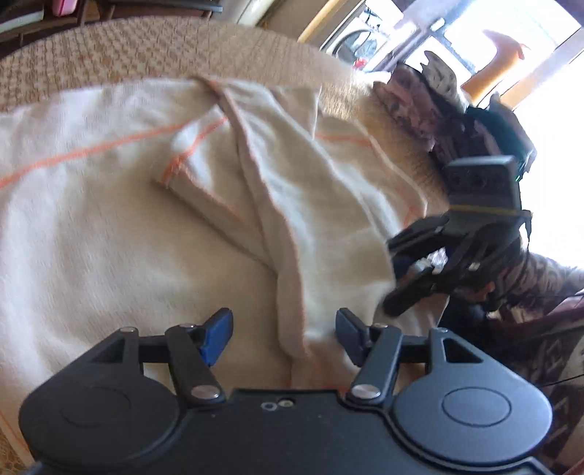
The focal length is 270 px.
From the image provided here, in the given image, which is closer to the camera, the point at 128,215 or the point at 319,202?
the point at 128,215

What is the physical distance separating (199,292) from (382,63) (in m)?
2.848

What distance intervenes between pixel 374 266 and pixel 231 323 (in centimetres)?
11.4

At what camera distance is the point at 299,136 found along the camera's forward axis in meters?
0.231

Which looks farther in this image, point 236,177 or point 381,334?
point 236,177

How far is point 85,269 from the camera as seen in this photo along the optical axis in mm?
105

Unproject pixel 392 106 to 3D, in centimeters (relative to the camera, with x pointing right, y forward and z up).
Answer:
(30.3, 66.5, 41.8)

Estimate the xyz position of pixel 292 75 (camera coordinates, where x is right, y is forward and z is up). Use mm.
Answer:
(8, 387, 293)

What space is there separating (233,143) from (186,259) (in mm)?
109

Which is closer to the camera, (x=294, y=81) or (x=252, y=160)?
(x=252, y=160)

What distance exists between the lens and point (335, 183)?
217 millimetres

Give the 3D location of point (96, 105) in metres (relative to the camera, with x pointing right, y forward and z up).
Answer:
(-0.138, 0.140, 0.106)

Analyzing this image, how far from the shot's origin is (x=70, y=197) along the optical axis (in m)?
0.112

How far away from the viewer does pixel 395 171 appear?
0.320 m

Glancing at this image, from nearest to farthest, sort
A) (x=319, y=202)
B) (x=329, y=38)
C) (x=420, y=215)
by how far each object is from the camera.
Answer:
(x=319, y=202) < (x=420, y=215) < (x=329, y=38)

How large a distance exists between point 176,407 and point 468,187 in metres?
0.286

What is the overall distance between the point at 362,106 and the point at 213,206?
50.1 centimetres

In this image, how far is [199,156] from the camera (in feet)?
0.572

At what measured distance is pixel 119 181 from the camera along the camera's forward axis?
13.7 centimetres

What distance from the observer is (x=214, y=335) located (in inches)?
4.30

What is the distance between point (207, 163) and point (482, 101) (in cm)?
127.0

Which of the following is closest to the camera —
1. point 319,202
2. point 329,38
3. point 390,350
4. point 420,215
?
point 390,350

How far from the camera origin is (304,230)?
190mm
